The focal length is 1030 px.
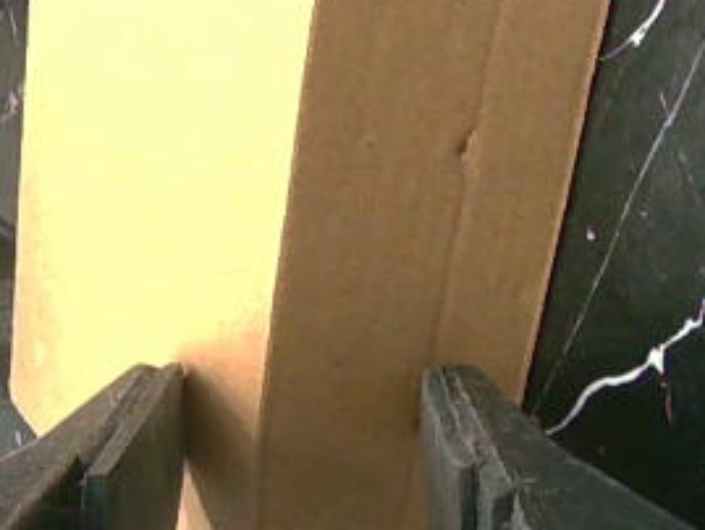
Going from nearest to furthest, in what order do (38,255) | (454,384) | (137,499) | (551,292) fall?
(137,499), (454,384), (551,292), (38,255)

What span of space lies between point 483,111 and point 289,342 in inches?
1.56

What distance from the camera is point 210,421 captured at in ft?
0.462

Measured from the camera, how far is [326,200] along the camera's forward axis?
126mm

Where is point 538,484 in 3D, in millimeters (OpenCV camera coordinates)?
(17, 20, 93)

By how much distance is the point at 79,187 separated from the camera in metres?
0.175

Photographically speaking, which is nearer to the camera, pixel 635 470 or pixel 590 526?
pixel 590 526

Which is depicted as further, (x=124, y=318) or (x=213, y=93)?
(x=124, y=318)

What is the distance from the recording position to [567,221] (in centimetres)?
15.5

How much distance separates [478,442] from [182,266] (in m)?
0.054

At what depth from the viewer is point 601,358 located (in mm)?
150

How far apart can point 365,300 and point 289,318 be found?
1.2 cm

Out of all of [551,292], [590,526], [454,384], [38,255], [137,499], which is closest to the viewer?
[590,526]

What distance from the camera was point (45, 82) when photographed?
186 mm

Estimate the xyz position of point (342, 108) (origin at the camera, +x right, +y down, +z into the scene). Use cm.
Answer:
(-0.1, -1.9, 12.3)

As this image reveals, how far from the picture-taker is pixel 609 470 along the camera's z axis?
151 mm

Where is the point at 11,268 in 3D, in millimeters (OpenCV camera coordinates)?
(-72, 1, 218)

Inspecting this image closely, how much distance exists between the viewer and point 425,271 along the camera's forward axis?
14.0 cm

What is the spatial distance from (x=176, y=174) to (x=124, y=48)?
0.085ft

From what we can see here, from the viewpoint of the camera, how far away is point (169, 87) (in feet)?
0.479

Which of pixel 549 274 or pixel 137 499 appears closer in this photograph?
pixel 137 499

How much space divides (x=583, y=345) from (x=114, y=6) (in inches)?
3.48

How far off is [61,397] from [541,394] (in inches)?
3.40
